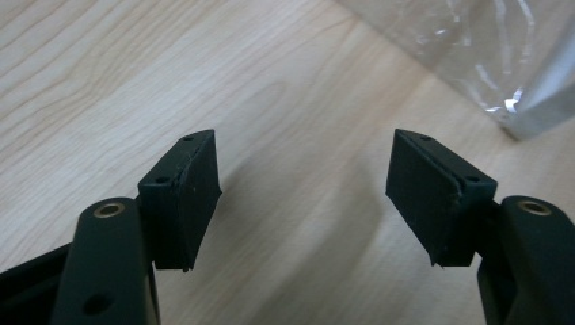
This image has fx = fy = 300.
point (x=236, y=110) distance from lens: 12 cm.
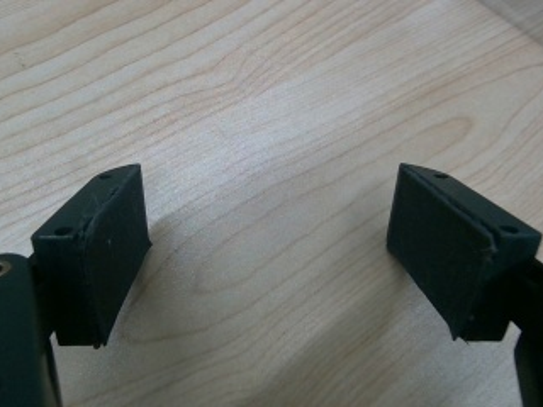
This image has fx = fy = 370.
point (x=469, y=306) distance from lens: 7 cm.
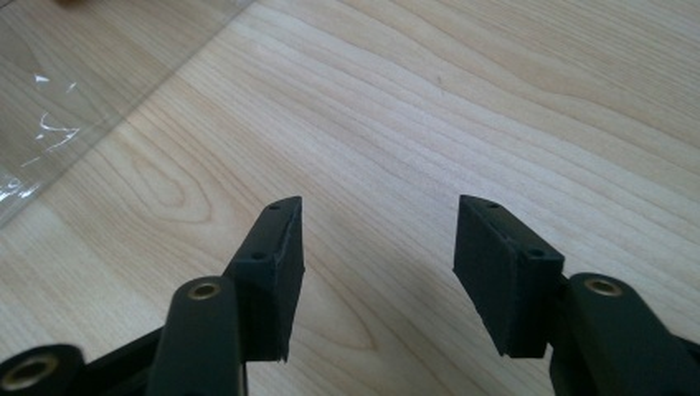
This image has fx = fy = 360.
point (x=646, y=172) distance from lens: 13 cm.
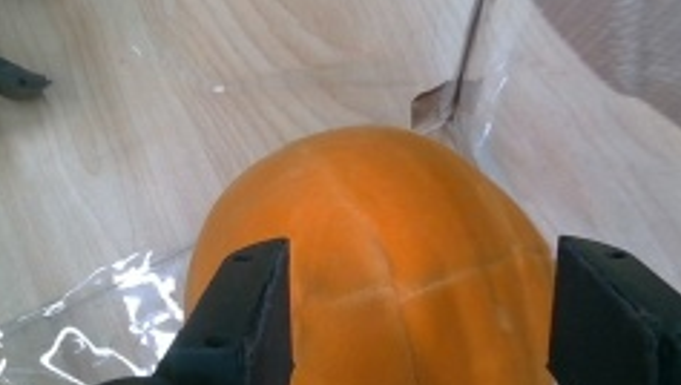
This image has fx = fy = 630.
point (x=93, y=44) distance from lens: 30 cm.
